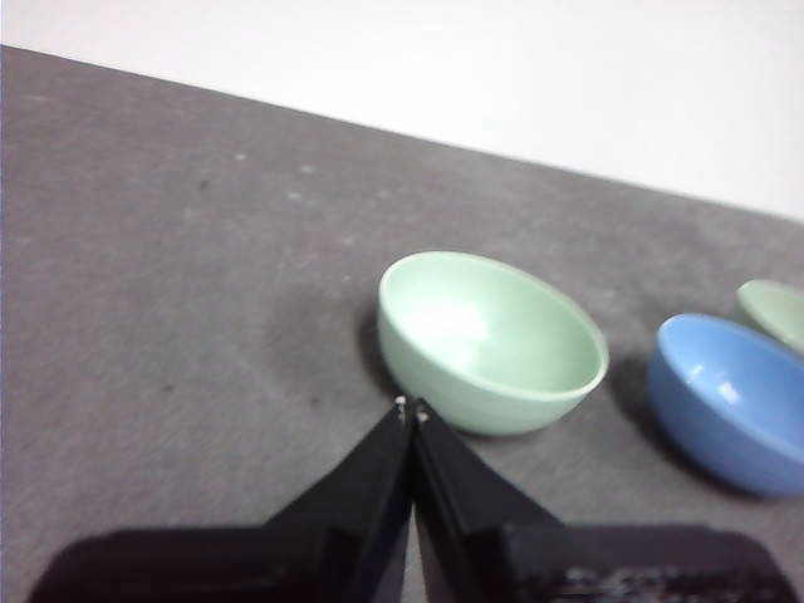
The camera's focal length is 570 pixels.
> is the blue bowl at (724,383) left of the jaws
no
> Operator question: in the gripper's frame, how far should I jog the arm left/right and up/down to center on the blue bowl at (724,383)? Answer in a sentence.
Shift 23.0 centimetres to the right and 13.2 centimetres down.
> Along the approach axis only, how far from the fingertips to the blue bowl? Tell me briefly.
25.9 centimetres along the approach axis.
